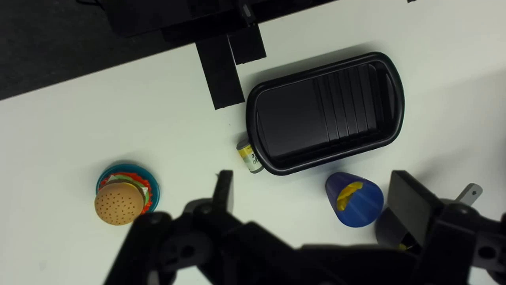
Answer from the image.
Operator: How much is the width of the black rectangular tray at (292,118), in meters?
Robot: 0.152 m.
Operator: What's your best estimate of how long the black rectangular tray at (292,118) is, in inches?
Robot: 9.9 in.
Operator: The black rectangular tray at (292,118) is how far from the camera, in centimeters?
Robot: 48.1 cm.
